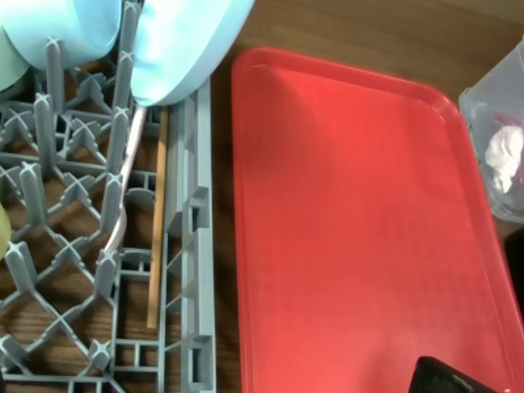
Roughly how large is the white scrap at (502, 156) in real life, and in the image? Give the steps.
True span ≈ 7.5 cm
Endpoints: (496, 187), (509, 126)
Apparent span = √((509 − 496)² + (187 − 126)²) = 62 px
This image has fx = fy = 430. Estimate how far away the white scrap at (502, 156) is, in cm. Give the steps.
Depth = focal length × true span / apparent span = 430 × 7.5 / 62 = 52.0 cm
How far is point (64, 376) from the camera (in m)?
0.286
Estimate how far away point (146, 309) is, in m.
0.332
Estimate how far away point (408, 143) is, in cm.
49.0
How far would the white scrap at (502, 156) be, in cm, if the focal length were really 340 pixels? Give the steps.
Depth = focal length × true span / apparent span = 340 × 7.5 / 62 = 41.1 cm
